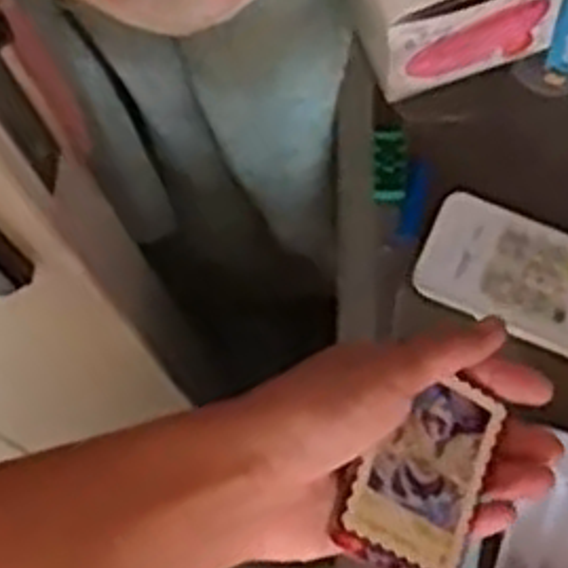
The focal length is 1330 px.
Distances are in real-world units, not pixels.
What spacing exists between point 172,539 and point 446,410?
0.127 m

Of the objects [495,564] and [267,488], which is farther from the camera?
[495,564]

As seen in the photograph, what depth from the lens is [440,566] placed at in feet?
1.583

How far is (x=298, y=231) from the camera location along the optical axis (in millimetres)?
757

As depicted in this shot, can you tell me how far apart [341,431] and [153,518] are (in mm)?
71

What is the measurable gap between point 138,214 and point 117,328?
11.2 cm

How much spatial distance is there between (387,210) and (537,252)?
76 mm

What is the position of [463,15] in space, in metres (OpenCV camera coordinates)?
(0.070, -0.104, 0.519)

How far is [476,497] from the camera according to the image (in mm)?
500

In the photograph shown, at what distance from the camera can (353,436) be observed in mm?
454

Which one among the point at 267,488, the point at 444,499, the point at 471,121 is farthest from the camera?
the point at 471,121

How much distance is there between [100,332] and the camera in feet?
2.582

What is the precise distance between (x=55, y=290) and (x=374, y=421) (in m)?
0.361

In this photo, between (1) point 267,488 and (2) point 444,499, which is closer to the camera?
(1) point 267,488

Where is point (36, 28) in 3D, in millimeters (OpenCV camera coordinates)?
(-102, -106, 576)

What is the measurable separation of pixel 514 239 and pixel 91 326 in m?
0.272

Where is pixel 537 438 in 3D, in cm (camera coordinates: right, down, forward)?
(9.8, 6.0, 51.1)

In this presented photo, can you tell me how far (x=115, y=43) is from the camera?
23.03 inches

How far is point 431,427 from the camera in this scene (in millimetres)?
495

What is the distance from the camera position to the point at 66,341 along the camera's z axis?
786 millimetres

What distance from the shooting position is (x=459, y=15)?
0.518 meters

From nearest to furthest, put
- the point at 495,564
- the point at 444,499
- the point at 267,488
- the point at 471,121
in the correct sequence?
1. the point at 267,488
2. the point at 444,499
3. the point at 495,564
4. the point at 471,121
